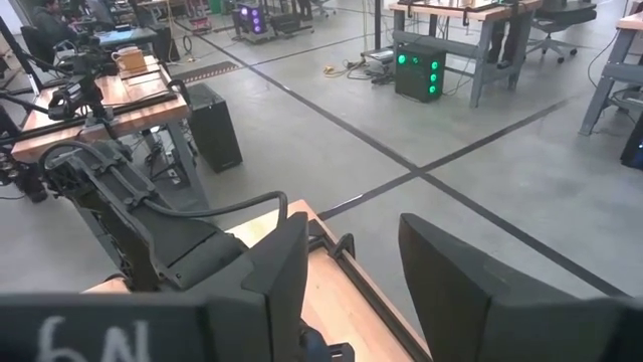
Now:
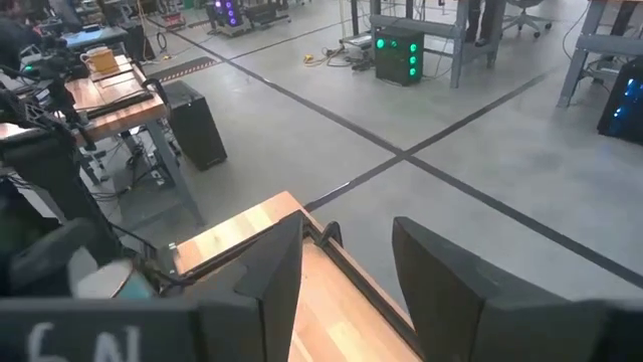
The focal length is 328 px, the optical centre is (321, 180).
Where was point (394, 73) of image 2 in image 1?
[413, 90]
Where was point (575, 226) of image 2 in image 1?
[592, 257]
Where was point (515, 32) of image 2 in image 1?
[539, 56]
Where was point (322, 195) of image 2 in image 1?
[335, 205]
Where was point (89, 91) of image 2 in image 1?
[116, 88]
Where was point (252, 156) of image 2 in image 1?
[267, 162]
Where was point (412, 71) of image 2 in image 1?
[432, 89]
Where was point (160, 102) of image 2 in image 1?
[183, 103]
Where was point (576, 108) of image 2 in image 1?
[598, 136]
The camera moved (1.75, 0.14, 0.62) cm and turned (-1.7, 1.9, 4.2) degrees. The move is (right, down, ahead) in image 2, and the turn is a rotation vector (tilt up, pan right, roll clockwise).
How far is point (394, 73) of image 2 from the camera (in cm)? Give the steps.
In image 1: (413, 90)
Lens distortion: small
Corrected for the turn = (413, 90) rotated by (1.7, -1.9, -4.2) degrees = (395, 74)
Shift in x = 395 - 394 = 1 px, too small to triangulate
Estimated depth ≈ 355.2 cm
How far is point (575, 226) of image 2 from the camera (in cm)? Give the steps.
In image 1: (592, 257)
Lens distortion: small
Corrected for the turn = (592, 257) rotated by (1.7, -1.9, -4.2) degrees = (577, 226)
Shift in x = 577 - 575 = 2 px, too small to triangulate
Estimated depth ≈ 172.8 cm
